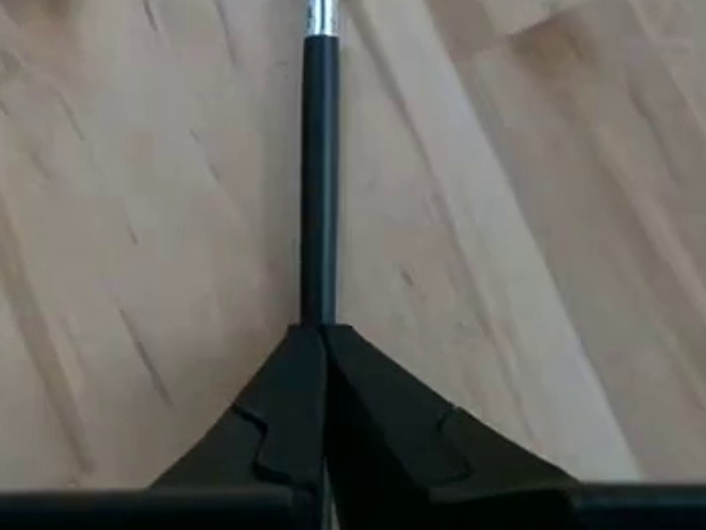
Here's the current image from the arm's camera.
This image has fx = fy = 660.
Where along the depth axis is the liner at column 318, row 136, counting from the camera in centimetres?
Approximately 11.3 cm.

distance camera pixel column 615, row 195
Use centimetres.
About 11.2 cm from the camera.

If I drew a straight line from the liner at column 318, row 136 to pixel column 446, row 239, how long would it be in centimetres?
The distance is about 2.8 cm.

Distance from pixel column 128, row 350 to pixel column 549, row 280 in centimetres?
Approximately 7.5 cm.

What distance separates pixel column 108, row 401 from pixel column 104, row 470 in centimetres?
Best guess: 1.3 cm.

depth of pixel column 104, row 470
Use centimetres.
Around 11.9 cm.

the depth at pixel column 549, row 280 in centimetres?
Its depth is about 11.3 cm.

